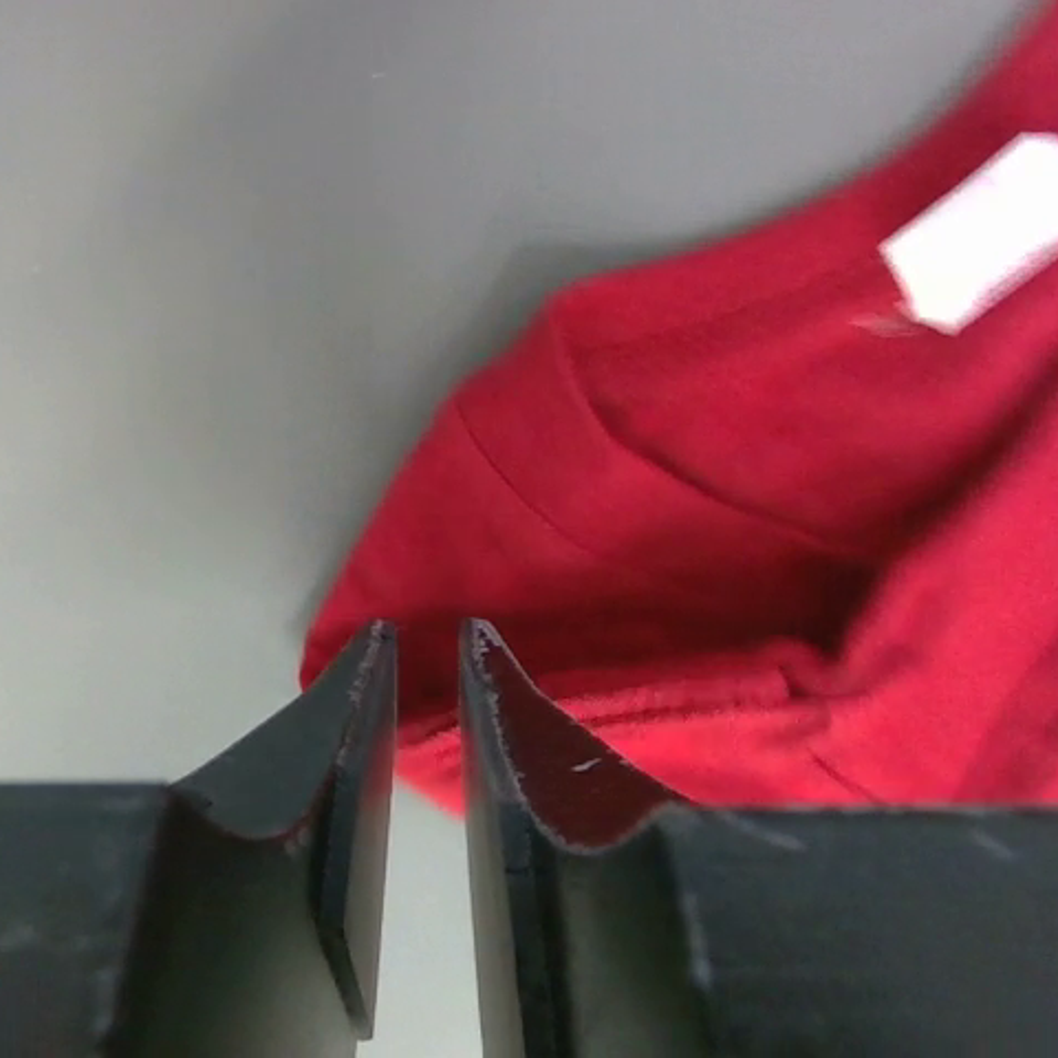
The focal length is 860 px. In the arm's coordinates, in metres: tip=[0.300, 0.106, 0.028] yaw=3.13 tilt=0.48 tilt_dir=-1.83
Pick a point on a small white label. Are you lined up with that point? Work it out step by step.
Small white label: at (1032, 199)
Where the gripper would land: (417, 610)
Gap right in the picture ~ 0.095 m
Gap up in the picture ~ 0.070 m
Picture right, in the arm's axes = (cos(yaw), sin(yaw)) = (cos(3.13), sin(3.13)) = (-1.000, 0.012)
Picture up, in the arm's axes = (-sin(yaw), cos(yaw)) = (-0.012, -1.000)
Move = gap right * picture right + gap up * picture up = 0.095 * (-1.000, 0.012) + 0.070 * (-0.012, -1.000) = (-0.096, -0.069) m
New position = tip + move = (0.300, 0.106) + (-0.096, -0.069) = (0.204, 0.037) m
Length of the move = sqrt((-0.096)**2 + (-0.069)**2) = 0.118 m
Lined up (within 0.02 m)? 0.118 >= 0.02, so no
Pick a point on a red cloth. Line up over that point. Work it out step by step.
Red cloth: at (787, 530)
Where the gripper would land: (417, 610)
Gap right in the picture ~ 0.069 m
Gap up in the picture ~ 0.013 m
Picture right, in the arm's axes = (cos(yaw), sin(yaw)) = (cos(3.13), sin(3.13)) = (-1.000, 0.012)
Picture up, in the arm's axes = (-sin(yaw), cos(yaw)) = (-0.012, -1.000)
Move = gap right * picture right + gap up * picture up = 0.069 * (-1.000, 0.012) + 0.013 * (-0.012, -1.000) = (-0.069, -0.012) m
New position = tip + move = (0.300, 0.106) + (-0.069, -0.012) = (0.231, 0.094) m
Length of the move = sqrt((-0.069)**2 + (-0.012)**2) = 0.070 m
Already lined up (within 0.02 m)? 0.070 >= 0.02, so no
